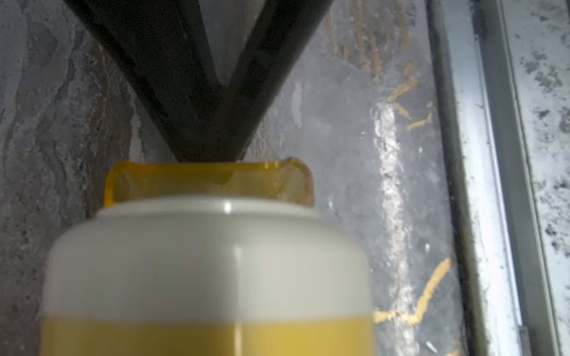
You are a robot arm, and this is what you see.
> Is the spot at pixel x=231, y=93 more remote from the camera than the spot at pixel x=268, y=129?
No.
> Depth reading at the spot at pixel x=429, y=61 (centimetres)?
14.5 cm.
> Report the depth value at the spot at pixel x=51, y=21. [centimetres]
13.5 cm.
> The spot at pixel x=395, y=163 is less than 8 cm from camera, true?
No.
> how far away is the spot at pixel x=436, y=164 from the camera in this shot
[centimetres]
13.8 cm.
